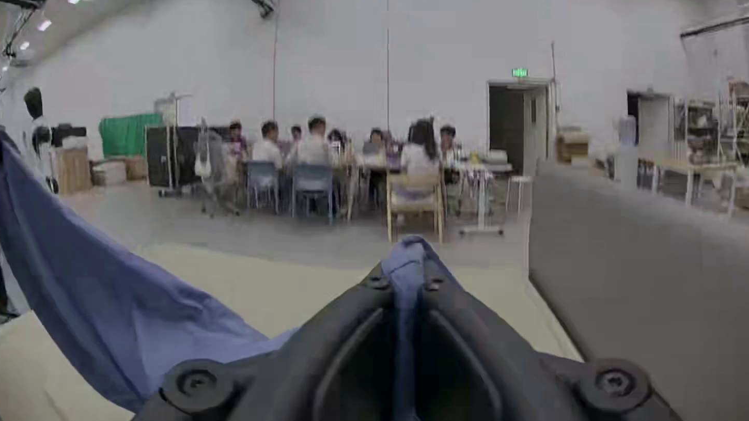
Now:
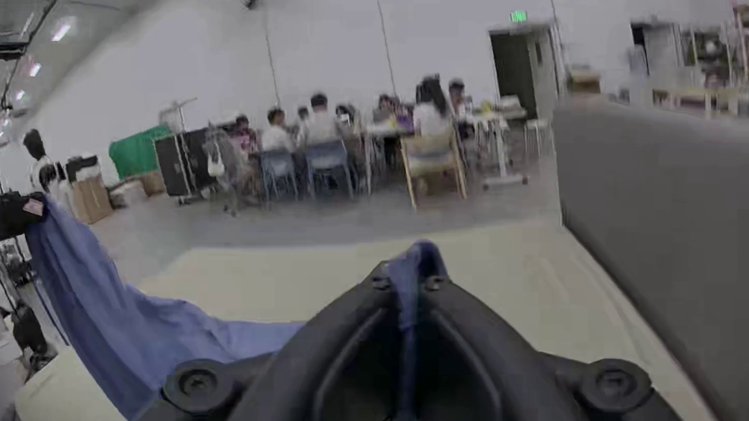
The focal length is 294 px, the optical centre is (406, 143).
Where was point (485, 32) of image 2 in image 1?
[484, 83]
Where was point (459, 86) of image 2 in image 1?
[451, 131]
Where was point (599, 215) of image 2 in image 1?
[561, 274]
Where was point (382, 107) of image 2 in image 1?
[373, 141]
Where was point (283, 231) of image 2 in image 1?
[258, 244]
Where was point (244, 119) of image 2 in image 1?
[238, 126]
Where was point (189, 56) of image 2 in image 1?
[196, 52]
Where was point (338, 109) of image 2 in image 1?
[332, 135]
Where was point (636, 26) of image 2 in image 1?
[631, 94]
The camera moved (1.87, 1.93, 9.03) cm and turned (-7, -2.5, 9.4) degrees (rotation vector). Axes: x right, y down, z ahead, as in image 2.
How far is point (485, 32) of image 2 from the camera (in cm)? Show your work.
Match in image 1: (484, 83)
Lens distortion: too large to triangulate
Estimated depth ≈ 562.0 cm
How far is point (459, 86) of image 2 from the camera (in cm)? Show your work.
Match in image 1: (451, 131)
Lens distortion: small
With the camera's turn undone = (451, 131) rotated by (7, 2.5, -9.4) degrees = (459, 86)
Disparity in x = 459 - 459 = 0 px, too small to triangulate
Estimated depth ≈ 414.8 cm
